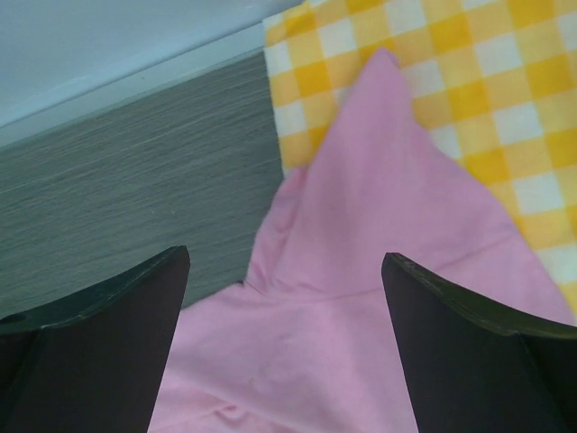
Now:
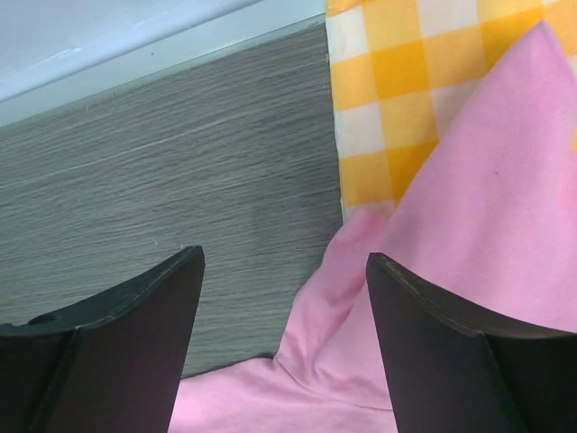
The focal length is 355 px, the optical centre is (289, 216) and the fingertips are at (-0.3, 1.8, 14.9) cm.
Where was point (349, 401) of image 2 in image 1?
[297, 300]
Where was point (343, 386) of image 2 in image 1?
[292, 289]
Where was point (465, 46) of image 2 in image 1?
[350, 62]
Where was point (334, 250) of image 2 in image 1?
[278, 199]
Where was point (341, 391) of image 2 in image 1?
[291, 292]
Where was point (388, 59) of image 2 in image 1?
[304, 73]
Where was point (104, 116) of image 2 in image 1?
[108, 124]
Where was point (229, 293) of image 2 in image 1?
[210, 241]
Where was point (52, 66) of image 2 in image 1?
[65, 90]
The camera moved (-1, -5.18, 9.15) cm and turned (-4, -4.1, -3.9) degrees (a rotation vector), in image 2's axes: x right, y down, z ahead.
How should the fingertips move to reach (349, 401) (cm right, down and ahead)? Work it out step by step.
Same point in image 1: (297, 300)
Lens distortion: small
Without the rotation = (297, 300) rotated by (4, 4.1, 3.9) degrees = (317, 276)
Disparity in y = 276 − 401 = -125 px
Pixels from centre = 276 − 216 = 60 px
Depth = (focal length × move down − pixels from centre × move ahead) ÷ disparity = (355 × (-5.18) − 60 × 9.15) ÷ (-125) = (-1838.9 − 549) ÷ (-125) = -2387.9 ÷ (-125) = 19.1 cm
Right of the camera = (x − centre x) × depth ÷ focal length = (349 − 289) × 19.1 ÷ 355 = 3.2 cm
Down from the camera = (y − centre y) × depth ÷ focal length = (401 − 216) × 19.1 ÷ 355 = 10.0 cm
From the fingertips = (right, down, depth) − fingertips = (3.2, 10.0, 19.1) − (-0.3, 1.8, 14.9) = (3.5, 8.2, 4.2) cm
If I closed now, would that point be between the fingertips? no
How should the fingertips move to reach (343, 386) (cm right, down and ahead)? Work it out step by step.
Same point in image 1: (292, 289)
Lens distortion: small
Without the rotation = (292, 289) rotated by (4, 4.1, 3.9) degrees = (313, 265)
Disparity in y = 265 − 386 = -121 px
Pixels from centre = 265 − 216 = 49 px
Depth = (focal length × move down − pixels from centre × move ahead) ÷ disparity = (355 × (-5.18) − 49 × 9.15) ÷ (-121) = (-1838.9 − 448.35) ÷ (-121) = -2287.25 ÷ (-121) = 18.9 cm
Right of the camera ≈ 2.9 cm
Down from the camera ≈ 9.2 cm
From the fingertips = (right, down, depth) − fingertips = (2.9, 9.2, 18.9) − (-0.3, 1.8, 14.9) = (3.2, 7.4, 4.0) cm
If I closed now, would that point be between the fingertips? no
